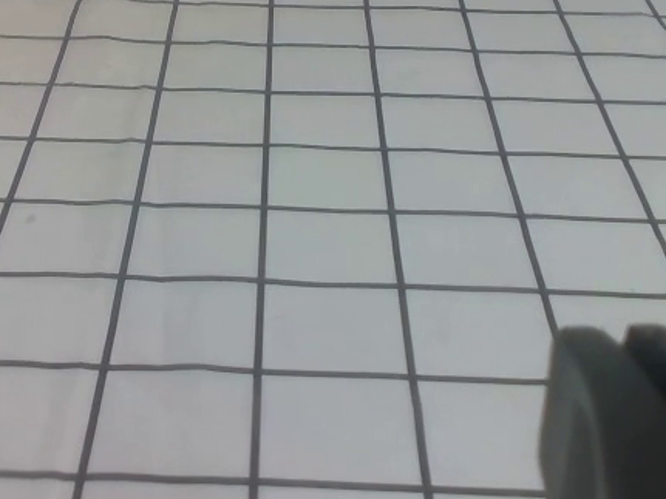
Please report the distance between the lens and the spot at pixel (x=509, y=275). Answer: ~0.329 m
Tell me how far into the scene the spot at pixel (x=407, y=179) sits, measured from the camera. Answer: ~0.366 m
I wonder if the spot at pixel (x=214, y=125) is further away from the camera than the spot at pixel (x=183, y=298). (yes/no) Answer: yes
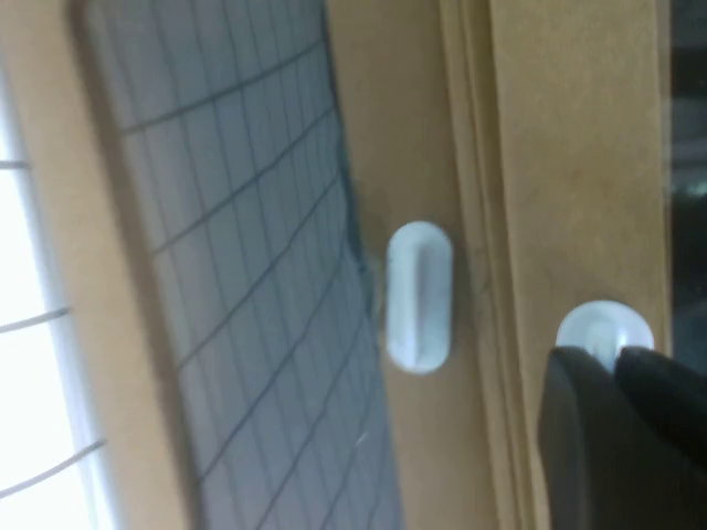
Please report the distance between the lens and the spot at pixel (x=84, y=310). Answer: ~0.216 m
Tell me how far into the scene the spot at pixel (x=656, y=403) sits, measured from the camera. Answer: ~0.095 m
